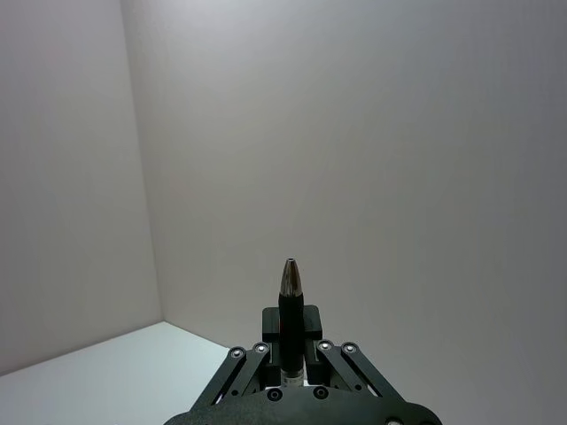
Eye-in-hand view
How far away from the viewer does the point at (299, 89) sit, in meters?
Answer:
0.508
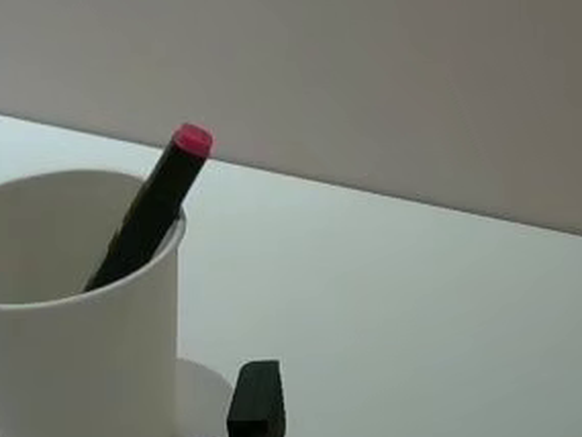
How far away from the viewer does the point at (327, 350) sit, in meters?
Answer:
0.414
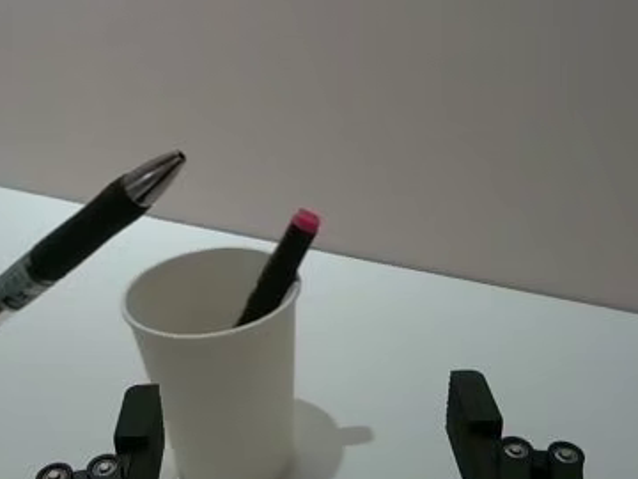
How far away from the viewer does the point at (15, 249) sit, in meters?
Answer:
0.647
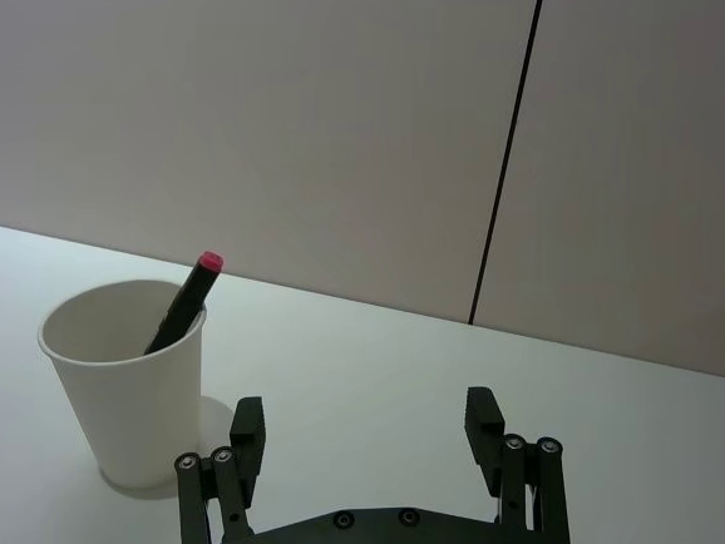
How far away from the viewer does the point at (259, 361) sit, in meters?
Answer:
0.430
